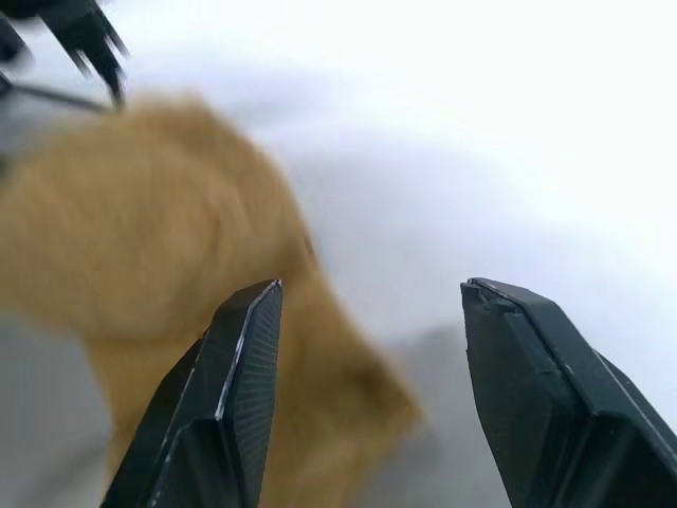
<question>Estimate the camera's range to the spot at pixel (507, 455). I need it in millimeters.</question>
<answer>around 73 mm</answer>
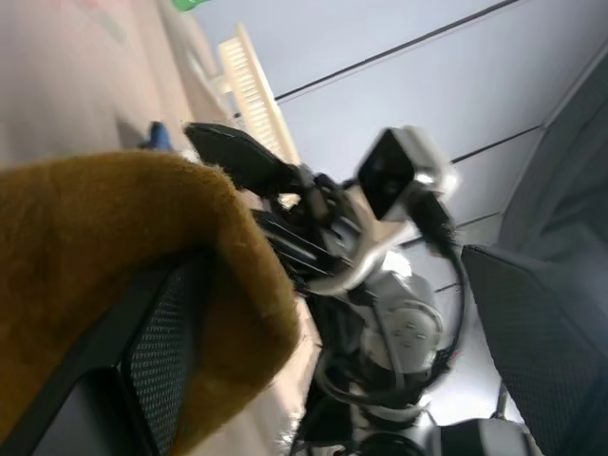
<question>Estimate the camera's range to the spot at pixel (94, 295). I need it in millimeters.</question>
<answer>around 86 mm</answer>
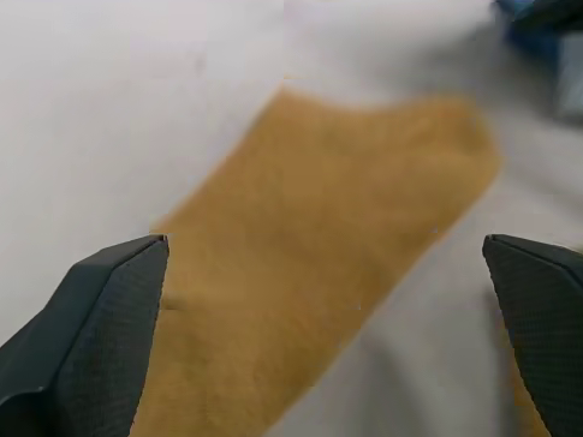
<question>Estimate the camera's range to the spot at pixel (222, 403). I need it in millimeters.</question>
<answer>around 124 mm</answer>
